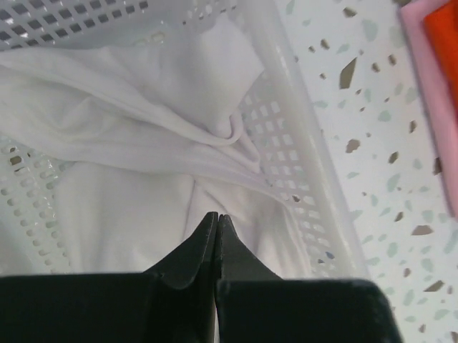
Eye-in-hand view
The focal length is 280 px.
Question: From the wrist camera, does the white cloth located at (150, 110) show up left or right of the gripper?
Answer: left

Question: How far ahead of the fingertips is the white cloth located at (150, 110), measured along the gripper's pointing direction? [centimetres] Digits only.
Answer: 7.0

